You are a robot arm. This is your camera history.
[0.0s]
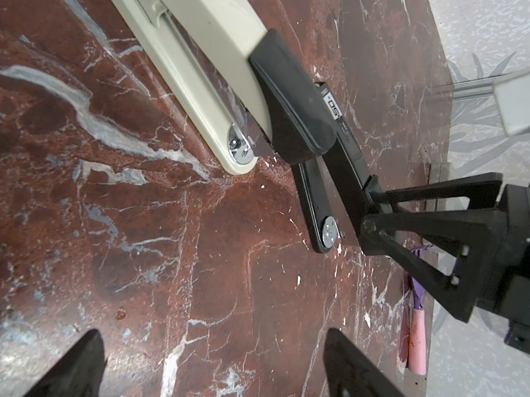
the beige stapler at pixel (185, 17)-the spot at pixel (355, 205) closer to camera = the beige stapler at pixel (185, 17)
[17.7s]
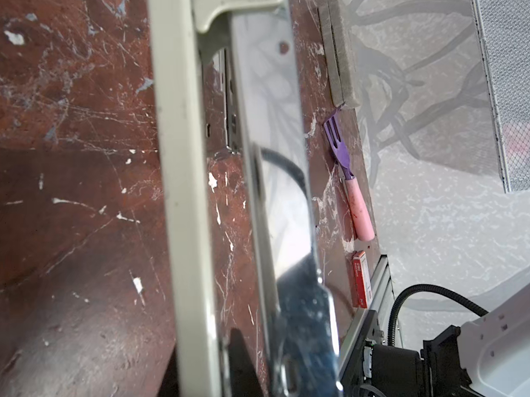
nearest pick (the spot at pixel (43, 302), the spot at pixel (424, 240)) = the spot at pixel (43, 302)
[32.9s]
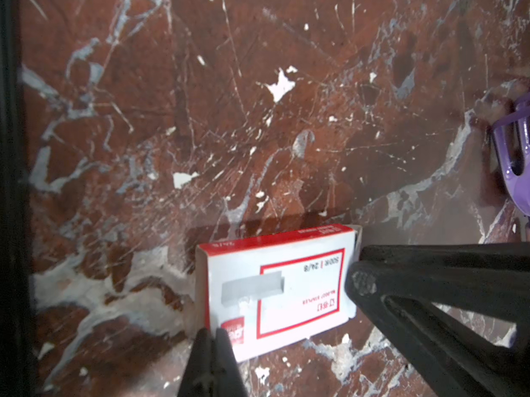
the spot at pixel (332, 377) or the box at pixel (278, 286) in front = the box at pixel (278, 286)
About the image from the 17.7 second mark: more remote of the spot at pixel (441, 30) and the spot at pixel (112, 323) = the spot at pixel (441, 30)
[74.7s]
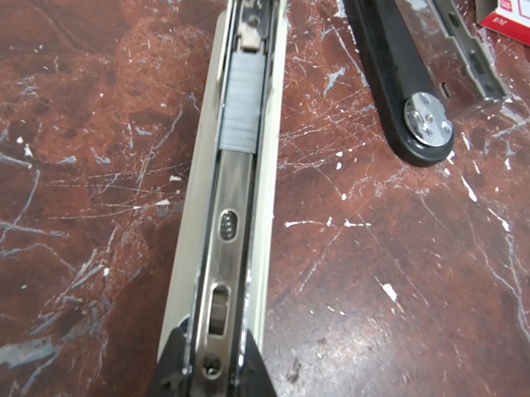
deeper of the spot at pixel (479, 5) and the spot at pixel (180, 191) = the spot at pixel (479, 5)
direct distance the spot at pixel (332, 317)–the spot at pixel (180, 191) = 83mm
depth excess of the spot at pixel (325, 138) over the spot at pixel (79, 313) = 55mm
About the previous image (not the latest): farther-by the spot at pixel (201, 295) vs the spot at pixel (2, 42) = 42mm
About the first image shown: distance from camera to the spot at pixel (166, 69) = 146mm
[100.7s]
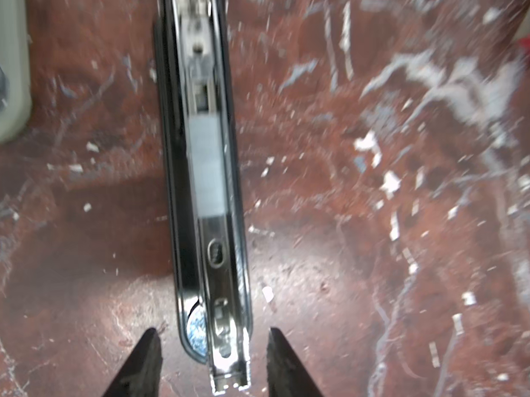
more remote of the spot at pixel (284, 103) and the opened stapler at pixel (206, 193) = the spot at pixel (284, 103)
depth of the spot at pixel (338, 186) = 155mm
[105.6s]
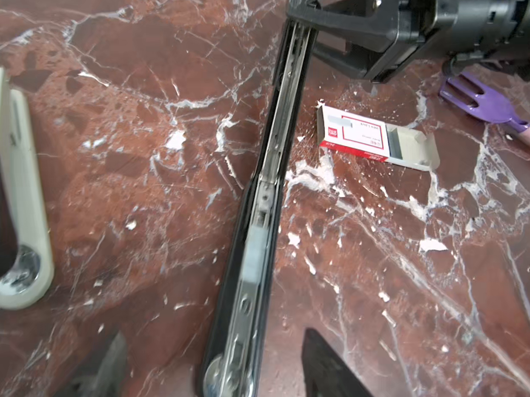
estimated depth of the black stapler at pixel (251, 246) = 197mm
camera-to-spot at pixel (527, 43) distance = 237mm
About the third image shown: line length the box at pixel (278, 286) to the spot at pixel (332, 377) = 77mm
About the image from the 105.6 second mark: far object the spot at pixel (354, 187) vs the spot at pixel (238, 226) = the spot at pixel (354, 187)
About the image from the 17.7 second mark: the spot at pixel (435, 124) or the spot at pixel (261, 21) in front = the spot at pixel (261, 21)
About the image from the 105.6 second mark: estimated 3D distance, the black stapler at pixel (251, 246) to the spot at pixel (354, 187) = 131mm
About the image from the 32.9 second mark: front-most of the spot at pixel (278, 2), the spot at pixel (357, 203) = the spot at pixel (278, 2)
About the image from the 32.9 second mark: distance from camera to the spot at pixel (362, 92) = 135mm
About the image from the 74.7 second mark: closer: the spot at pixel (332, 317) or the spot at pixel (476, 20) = the spot at pixel (332, 317)
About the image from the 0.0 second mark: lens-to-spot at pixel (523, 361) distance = 685mm
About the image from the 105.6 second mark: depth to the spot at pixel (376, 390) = 223mm
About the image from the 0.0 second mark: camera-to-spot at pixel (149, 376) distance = 156mm
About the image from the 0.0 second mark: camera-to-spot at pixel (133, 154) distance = 140mm
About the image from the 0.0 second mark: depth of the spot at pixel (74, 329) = 122mm
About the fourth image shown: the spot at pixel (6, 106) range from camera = 101mm
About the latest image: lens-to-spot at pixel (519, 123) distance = 391mm
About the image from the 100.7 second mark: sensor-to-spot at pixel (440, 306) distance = 185mm
